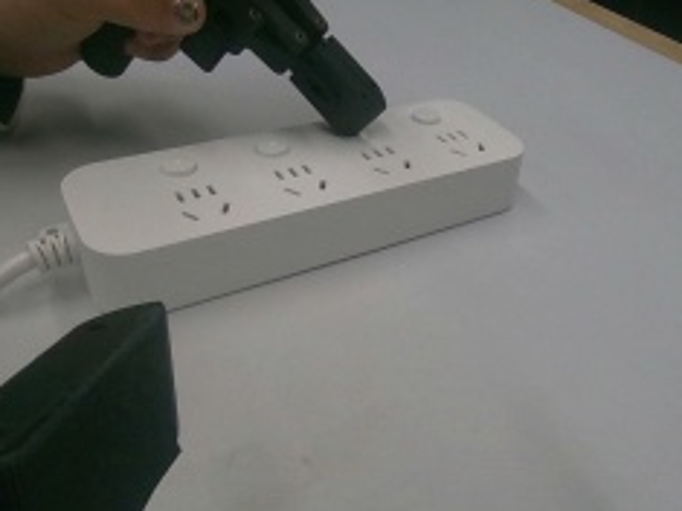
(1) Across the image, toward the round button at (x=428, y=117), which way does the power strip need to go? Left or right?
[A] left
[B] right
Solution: B
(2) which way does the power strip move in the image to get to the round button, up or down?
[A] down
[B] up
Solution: B
